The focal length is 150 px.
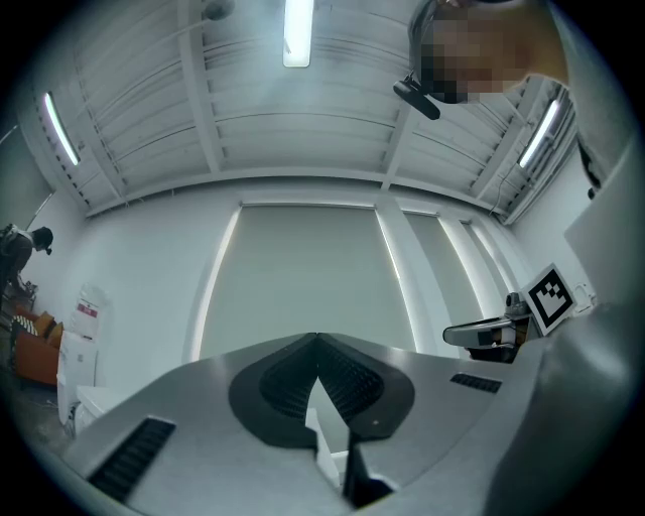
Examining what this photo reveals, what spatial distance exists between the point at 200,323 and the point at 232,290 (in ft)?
1.069

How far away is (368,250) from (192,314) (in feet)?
4.822

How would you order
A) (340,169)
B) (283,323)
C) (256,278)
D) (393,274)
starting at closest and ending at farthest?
(283,323)
(256,278)
(393,274)
(340,169)

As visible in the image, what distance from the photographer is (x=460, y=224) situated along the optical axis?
61.64 inches

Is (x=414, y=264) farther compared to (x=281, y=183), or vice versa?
(x=281, y=183)

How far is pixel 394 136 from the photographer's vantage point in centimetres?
127.3

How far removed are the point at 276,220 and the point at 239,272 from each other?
2.100ft

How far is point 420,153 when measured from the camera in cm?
146.2

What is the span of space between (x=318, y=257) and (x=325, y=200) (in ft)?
2.392

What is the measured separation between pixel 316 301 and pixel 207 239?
1.004 metres

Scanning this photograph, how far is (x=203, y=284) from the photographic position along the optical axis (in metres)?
0.908

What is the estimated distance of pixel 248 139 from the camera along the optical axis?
1236 mm

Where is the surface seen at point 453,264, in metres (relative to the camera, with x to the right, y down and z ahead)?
(1.515, 0.070, 1.443)

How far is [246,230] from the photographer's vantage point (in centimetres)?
135.9

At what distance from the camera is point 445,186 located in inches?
68.28

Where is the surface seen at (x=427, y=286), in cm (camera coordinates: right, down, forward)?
(83.0, 22.2, 104.5)

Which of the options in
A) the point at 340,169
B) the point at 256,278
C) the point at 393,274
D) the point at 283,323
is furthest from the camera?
the point at 340,169

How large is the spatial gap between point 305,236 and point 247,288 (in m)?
0.682

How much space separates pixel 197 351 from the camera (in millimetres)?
736

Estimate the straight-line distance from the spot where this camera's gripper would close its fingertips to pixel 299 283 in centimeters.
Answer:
104.5

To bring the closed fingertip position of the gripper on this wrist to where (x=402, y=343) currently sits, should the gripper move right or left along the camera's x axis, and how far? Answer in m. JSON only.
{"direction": "right", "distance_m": 0.582}

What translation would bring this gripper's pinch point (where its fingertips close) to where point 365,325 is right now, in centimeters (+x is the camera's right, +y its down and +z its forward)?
(29.9, 42.0, 89.8)

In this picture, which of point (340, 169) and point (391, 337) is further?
point (340, 169)

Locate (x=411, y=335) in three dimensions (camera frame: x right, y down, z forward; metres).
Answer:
(0.685, 0.587, 0.994)

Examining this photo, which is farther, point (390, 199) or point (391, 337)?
point (390, 199)

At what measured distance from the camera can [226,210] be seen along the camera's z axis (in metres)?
1.258

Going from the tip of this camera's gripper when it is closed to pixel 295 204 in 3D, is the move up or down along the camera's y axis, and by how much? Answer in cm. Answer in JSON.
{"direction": "up", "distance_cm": 65.1}
